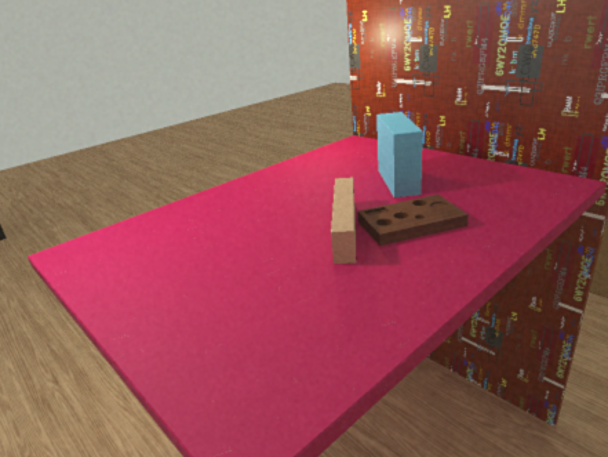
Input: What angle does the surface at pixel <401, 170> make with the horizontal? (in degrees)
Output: 90
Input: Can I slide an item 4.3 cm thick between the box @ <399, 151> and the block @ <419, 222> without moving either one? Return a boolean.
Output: true
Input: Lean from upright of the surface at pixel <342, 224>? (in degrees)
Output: 89
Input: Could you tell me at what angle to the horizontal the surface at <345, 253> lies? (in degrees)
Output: 90
